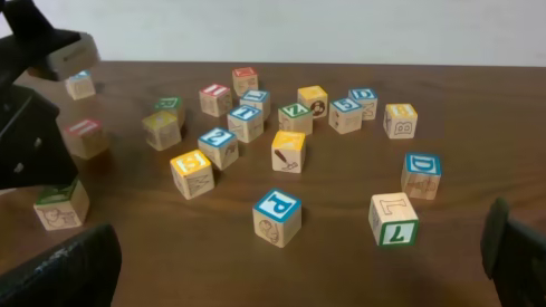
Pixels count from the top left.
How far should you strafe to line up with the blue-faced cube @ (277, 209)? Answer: Left 1.7 cm.
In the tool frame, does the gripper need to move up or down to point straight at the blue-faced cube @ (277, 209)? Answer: Down.
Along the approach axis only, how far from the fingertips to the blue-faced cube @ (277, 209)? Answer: ~16.2 cm.
